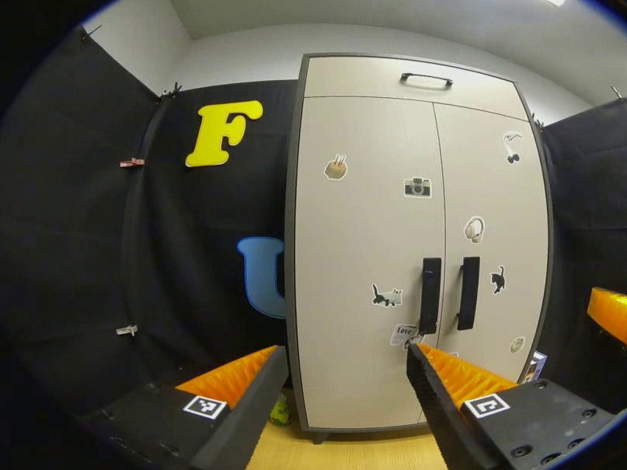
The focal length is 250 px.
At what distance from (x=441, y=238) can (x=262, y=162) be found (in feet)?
2.10

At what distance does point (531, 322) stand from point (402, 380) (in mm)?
309

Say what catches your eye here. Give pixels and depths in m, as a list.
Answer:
- dark handle (426, 79): 0.388 m
- tall beige shoe cabinet (417, 244): 0.382 m

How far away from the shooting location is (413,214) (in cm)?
38.4

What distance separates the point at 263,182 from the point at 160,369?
37.88 inches

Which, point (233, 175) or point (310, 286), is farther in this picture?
point (233, 175)

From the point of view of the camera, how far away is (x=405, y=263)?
0.38 meters

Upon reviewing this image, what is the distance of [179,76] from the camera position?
0.83 meters

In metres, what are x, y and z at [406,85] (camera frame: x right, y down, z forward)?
(0.177, -0.346, 0.393)

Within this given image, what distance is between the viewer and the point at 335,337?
1.301 feet

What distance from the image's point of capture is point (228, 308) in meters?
0.81

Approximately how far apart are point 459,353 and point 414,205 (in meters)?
0.33

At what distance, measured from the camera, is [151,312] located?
76.6 cm

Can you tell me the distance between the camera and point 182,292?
0.79 metres

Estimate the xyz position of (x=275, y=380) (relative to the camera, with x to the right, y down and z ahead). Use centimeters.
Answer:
(-2.5, 9.6, 12.2)

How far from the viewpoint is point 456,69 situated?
380mm

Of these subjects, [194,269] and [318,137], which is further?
[194,269]
